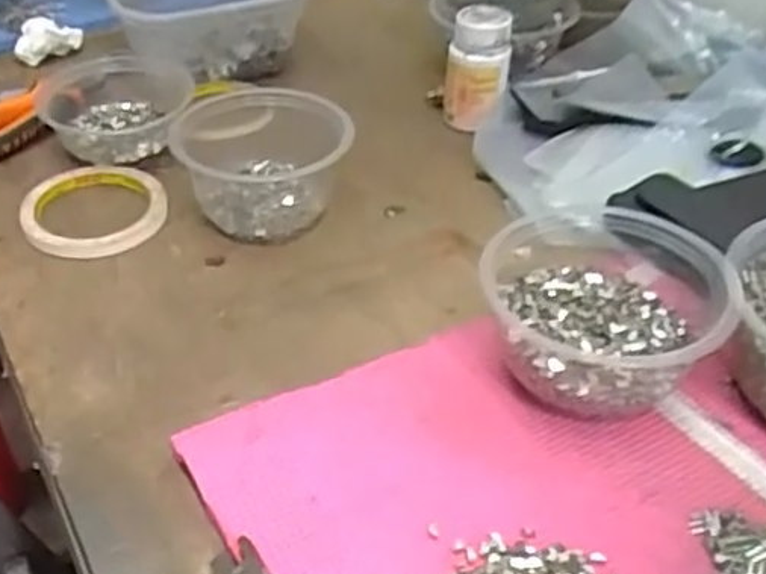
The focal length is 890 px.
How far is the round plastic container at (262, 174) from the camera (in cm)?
60.4
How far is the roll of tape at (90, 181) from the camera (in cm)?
60.5
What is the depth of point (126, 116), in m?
0.66
